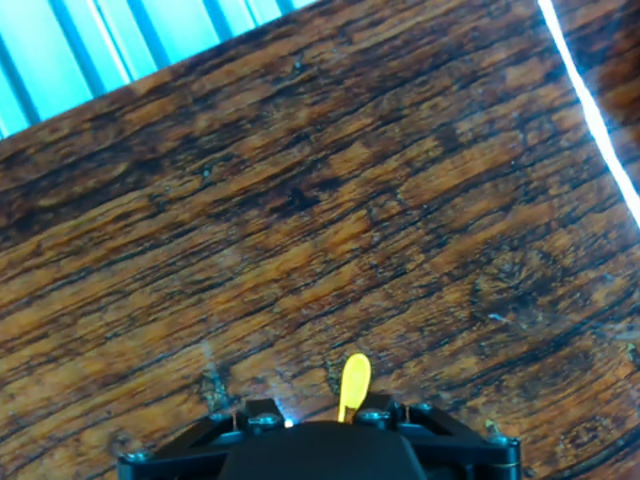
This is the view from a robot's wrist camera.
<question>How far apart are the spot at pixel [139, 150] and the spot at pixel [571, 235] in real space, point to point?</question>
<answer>10.5 inches.</answer>
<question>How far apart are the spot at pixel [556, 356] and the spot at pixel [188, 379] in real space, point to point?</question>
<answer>9.0 inches.</answer>
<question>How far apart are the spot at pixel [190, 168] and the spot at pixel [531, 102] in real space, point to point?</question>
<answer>8.3 inches.</answer>
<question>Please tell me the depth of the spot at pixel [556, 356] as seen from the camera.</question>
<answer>14.9 inches.</answer>
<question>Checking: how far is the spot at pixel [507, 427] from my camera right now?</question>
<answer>14.8 inches.</answer>
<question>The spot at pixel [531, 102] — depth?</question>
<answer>14.7 inches.</answer>
